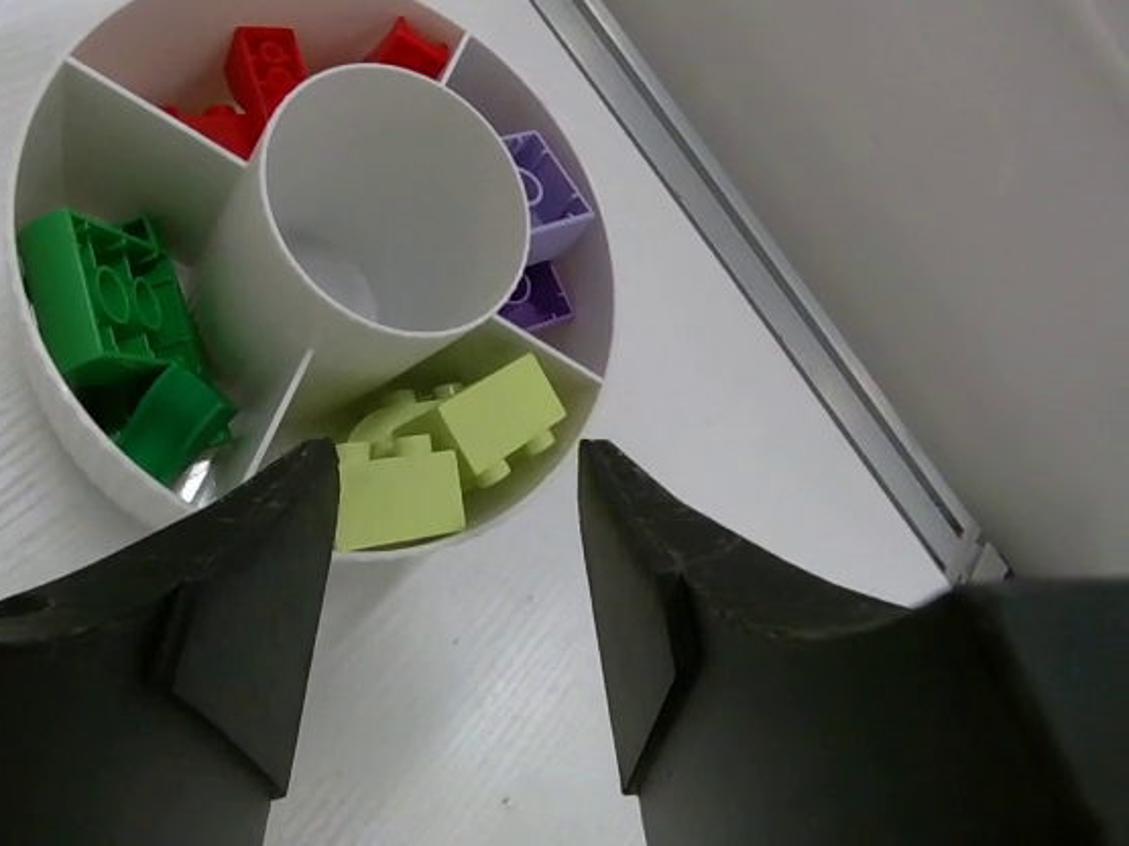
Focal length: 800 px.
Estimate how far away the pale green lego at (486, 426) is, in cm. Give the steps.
Real size: about 2.3 cm
Edge pixels: (466, 389), (509, 467)
Size in pixels = sqrt((509 - 466)^2 + (467 - 389)^2) = 89 px
Distance = focal length * real size / size in pixels = 800 * 2.3 / 89 = 20.7 cm
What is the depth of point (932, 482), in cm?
45.1
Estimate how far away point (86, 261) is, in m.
0.17
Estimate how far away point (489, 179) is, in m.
0.18
